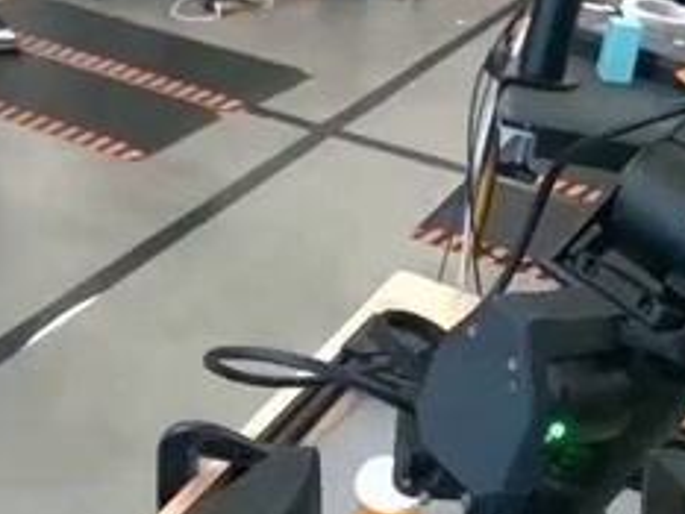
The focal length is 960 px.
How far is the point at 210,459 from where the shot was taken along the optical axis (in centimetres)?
65.9

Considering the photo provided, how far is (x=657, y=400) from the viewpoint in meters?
0.36

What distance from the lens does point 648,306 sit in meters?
0.36

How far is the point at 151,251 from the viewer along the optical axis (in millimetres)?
2488

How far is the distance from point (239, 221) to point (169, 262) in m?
0.27

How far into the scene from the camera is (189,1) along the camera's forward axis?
4.09 metres

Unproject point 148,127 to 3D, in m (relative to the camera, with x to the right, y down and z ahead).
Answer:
(-0.605, -0.402, 3.085)

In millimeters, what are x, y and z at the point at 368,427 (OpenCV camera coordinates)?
(21, 129, 714)

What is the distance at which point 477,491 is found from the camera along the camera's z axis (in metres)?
0.36

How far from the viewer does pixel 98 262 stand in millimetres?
2422

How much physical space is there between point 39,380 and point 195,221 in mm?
721

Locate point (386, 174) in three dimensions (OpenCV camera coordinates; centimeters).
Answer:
(13.9, -24.4, 291.2)

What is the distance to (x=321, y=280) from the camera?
2406mm

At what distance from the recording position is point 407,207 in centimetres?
274.2

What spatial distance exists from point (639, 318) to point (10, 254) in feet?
7.50

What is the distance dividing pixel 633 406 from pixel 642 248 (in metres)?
0.06
